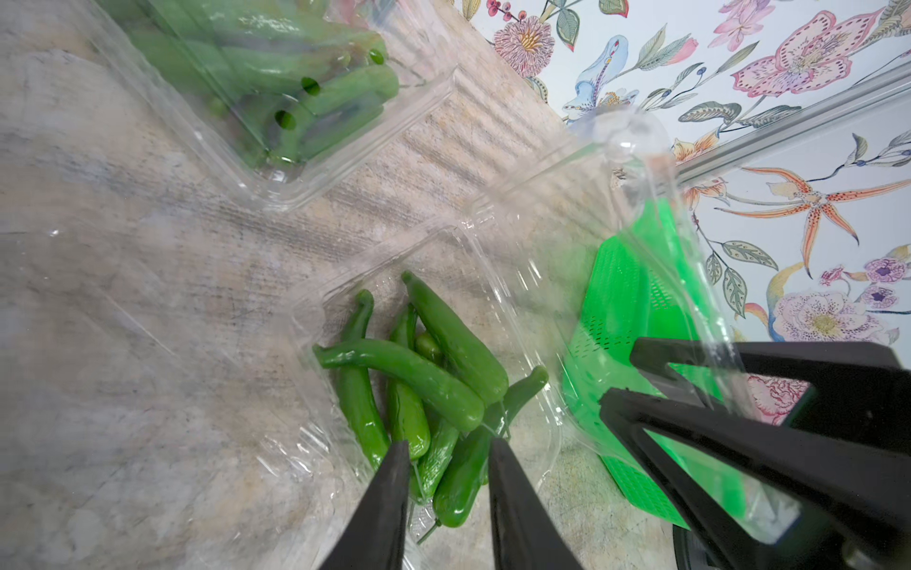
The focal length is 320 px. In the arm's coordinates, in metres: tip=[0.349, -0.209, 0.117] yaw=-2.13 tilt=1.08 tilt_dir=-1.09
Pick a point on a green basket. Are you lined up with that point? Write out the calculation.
Green basket: pixel (634, 305)
Spot straight below the gripper: (310, 443)
Gap right in the picture ≈ 0.258 m
Gap up in the picture ≈ 0.107 m
Picture right, in the arm's axes = (cos(yaw), sin(yaw)) = (cos(-2.13), sin(-2.13)) = (-0.531, -0.848)
Picture up, in the arm's axes = (-sin(yaw), cos(yaw)) = (0.848, -0.531)
Move = gap right * picture right + gap up * picture up = 0.258 * (-0.531, -0.848) + 0.107 * (0.848, -0.531) = (-0.046, -0.276) m
New position = tip + move = (0.349, -0.209) + (-0.046, -0.276) = (0.303, -0.485) m
Length of the move = sqrt((-0.046)^2 + (-0.276)^2) = 0.280 m
Lined up (within 0.02 m)? 0.280 >= 0.02, so no
